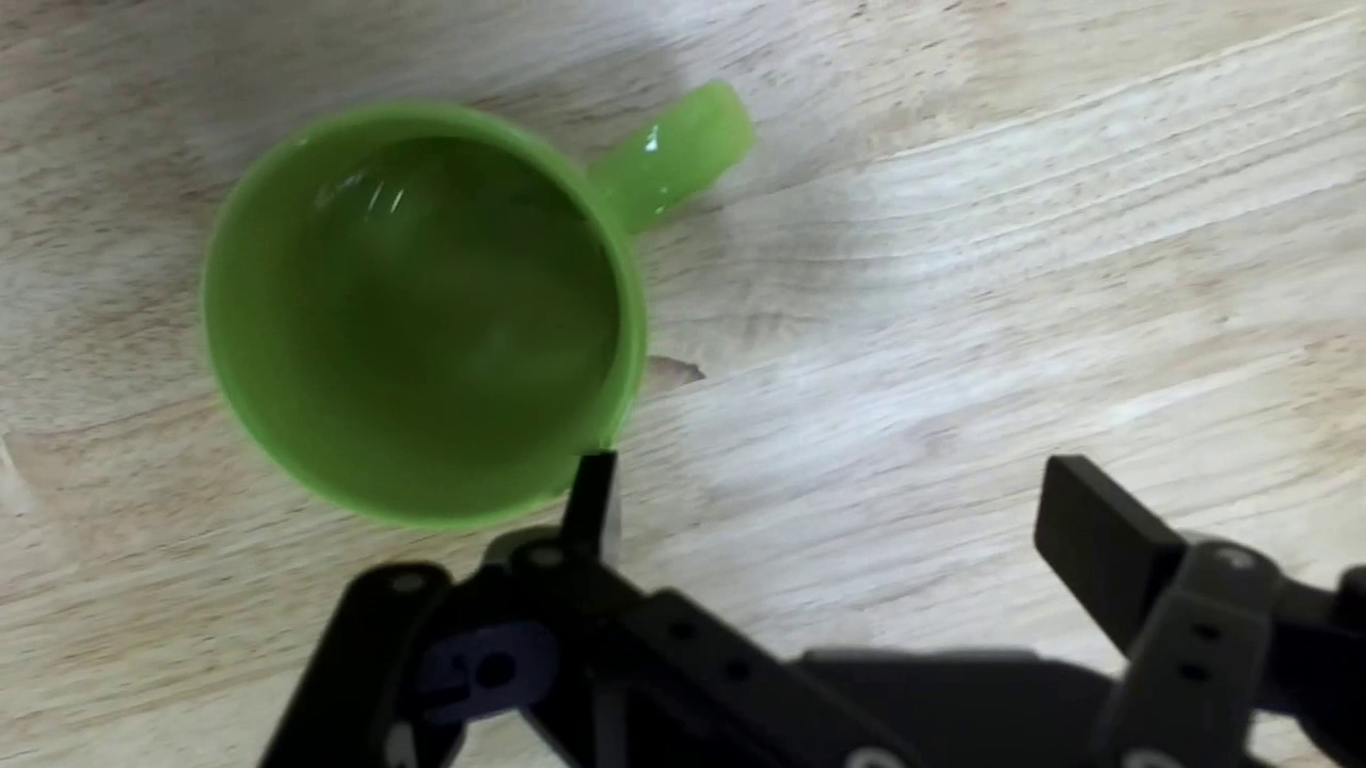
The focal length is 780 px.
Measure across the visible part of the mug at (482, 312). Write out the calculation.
Real span ≈ 8.2 cm
Edge pixels: (469, 108), (497, 518)
Span in the image = √((497 - 469)² + (518 - 108)²) = 411 px
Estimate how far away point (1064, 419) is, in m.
0.267
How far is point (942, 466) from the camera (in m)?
0.270
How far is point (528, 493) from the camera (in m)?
0.167
